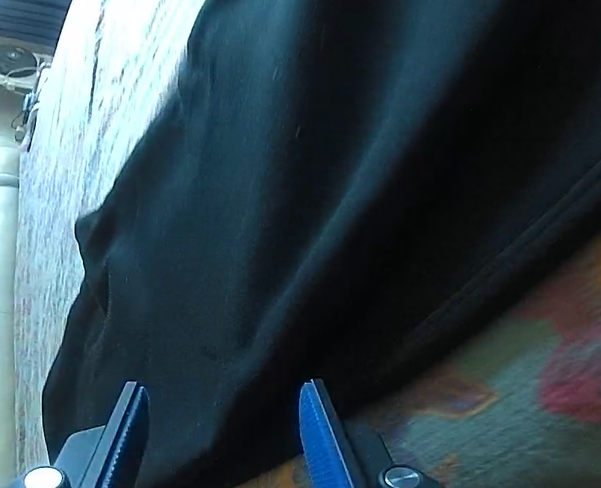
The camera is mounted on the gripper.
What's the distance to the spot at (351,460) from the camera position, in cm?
The depth is 8.3 cm.
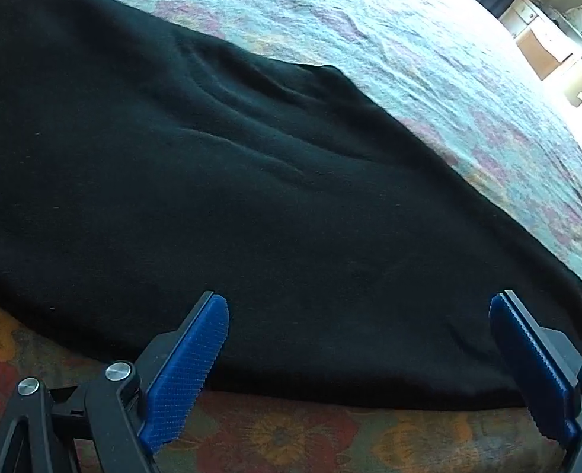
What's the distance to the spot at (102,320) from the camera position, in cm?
The depth is 13.4 cm.
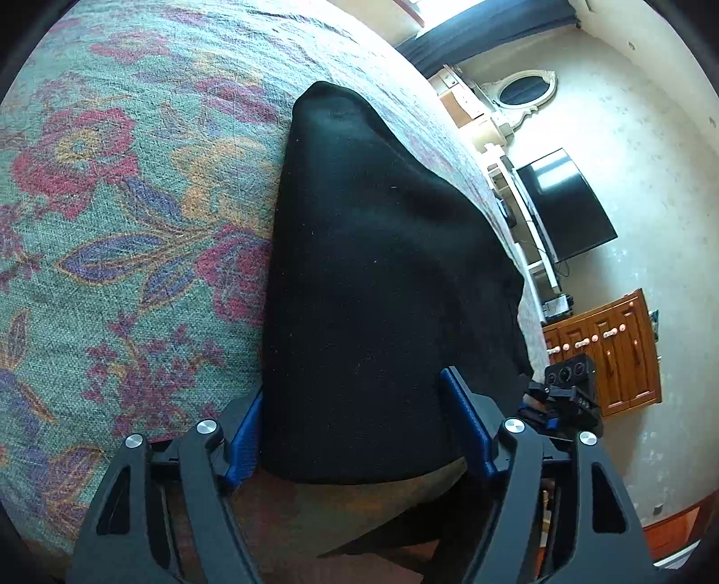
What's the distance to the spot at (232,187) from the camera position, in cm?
The depth is 12.1 cm.
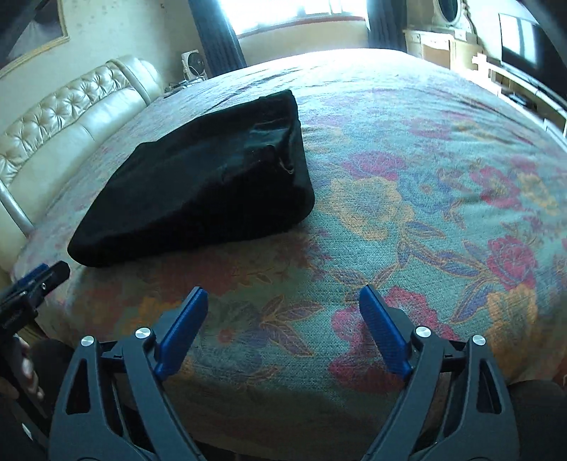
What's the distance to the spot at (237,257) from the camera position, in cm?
The depth is 19.1 cm.
